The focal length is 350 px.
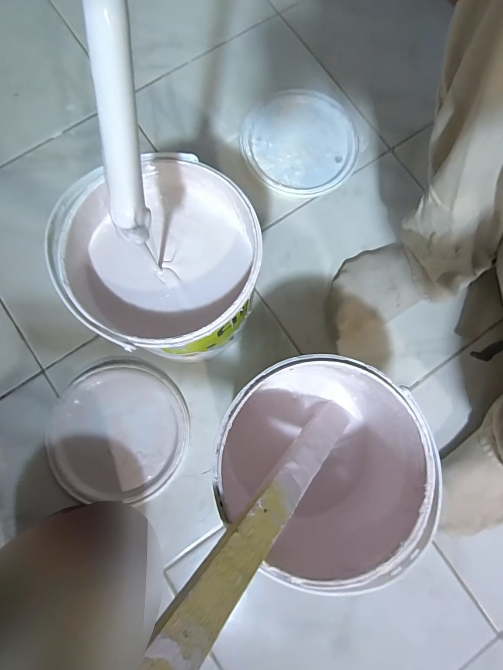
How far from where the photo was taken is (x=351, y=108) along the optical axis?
0.547 m

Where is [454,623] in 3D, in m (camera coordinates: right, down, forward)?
(0.253, 0.360, 0.443)

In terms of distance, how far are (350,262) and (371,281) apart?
4.4 cm

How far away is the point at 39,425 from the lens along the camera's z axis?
46.4 centimetres

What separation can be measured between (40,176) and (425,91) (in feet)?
1.943

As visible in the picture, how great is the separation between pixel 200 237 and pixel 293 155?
26.6 centimetres

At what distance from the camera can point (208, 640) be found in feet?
0.664

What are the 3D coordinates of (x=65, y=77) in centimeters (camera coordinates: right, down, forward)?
(-29.0, -40.1, 55.3)

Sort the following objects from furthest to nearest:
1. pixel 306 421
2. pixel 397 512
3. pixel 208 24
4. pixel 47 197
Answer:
1. pixel 208 24
2. pixel 47 197
3. pixel 306 421
4. pixel 397 512

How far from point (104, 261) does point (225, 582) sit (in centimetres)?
29.7

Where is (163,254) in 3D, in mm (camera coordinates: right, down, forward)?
(-89, -82, 360)

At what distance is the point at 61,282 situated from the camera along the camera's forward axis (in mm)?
313

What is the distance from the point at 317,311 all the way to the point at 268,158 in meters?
0.244

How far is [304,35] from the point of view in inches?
22.91

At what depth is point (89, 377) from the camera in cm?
47.0

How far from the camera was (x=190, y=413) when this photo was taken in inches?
18.30

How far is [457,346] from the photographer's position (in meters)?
0.495

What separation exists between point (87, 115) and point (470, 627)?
87.8 cm

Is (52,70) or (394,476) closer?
(394,476)

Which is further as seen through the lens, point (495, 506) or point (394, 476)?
point (495, 506)

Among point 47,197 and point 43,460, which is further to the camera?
point 47,197

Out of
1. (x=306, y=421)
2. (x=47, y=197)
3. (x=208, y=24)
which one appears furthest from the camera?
(x=208, y=24)

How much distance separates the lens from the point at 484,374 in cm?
49.3
